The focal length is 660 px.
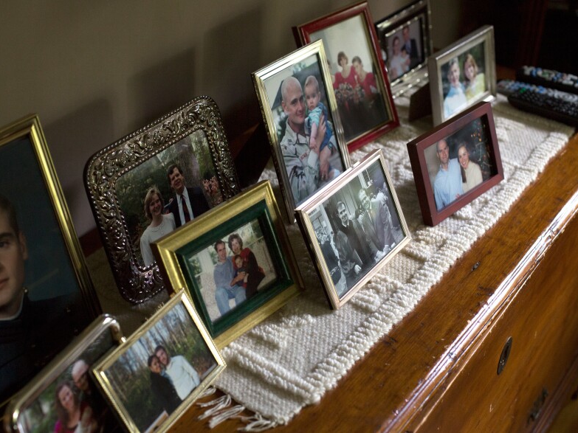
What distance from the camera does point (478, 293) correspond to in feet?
2.67

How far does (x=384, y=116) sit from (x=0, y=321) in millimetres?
710

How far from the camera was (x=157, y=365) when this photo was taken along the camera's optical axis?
2.11ft

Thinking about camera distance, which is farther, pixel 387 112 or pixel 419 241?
pixel 387 112

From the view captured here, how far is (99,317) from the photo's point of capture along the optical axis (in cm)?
60

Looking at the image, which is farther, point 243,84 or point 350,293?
point 243,84

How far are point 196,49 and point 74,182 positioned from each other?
0.87 feet

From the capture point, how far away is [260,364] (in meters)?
0.72

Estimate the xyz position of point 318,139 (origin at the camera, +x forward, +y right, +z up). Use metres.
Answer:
(0.94, 0.04, 0.11)

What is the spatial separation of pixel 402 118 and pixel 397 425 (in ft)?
2.13

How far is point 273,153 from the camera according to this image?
34.5 inches

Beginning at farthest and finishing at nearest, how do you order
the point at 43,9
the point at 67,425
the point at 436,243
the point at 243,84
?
the point at 243,84 > the point at 436,243 > the point at 43,9 > the point at 67,425

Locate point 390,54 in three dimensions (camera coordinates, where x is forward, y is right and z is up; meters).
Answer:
(1.20, 0.18, 0.29)

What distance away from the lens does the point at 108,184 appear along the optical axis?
723 millimetres

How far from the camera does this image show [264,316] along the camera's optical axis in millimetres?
776

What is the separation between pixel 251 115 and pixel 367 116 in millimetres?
193

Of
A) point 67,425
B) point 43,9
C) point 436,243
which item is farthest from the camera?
point 436,243

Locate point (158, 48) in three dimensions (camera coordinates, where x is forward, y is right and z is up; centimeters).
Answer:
(90, -18, 23)

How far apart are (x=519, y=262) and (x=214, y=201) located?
40cm

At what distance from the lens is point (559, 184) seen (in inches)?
39.6

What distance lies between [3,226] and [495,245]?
0.61 metres

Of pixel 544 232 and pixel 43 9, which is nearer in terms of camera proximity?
pixel 43 9

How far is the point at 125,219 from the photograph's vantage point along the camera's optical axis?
75 cm
